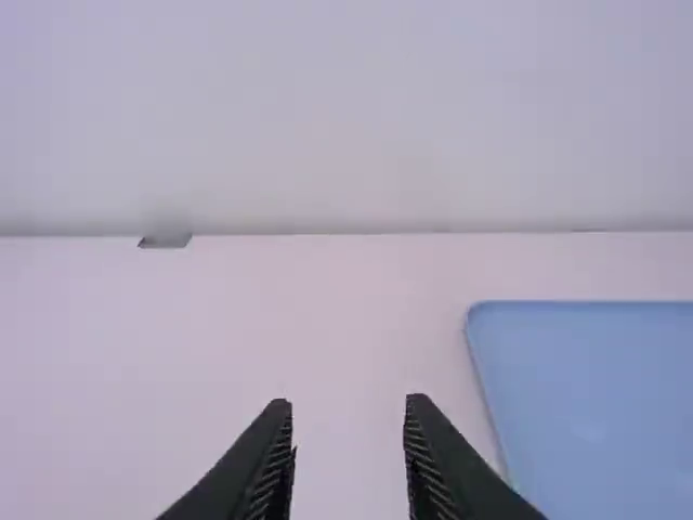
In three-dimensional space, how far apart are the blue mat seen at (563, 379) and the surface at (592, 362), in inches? ~1.6 inches
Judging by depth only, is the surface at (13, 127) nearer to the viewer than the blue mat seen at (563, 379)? no
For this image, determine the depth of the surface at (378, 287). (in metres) ~0.485 metres
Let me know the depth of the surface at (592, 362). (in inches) ~15.1 inches
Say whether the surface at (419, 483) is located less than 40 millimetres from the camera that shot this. no
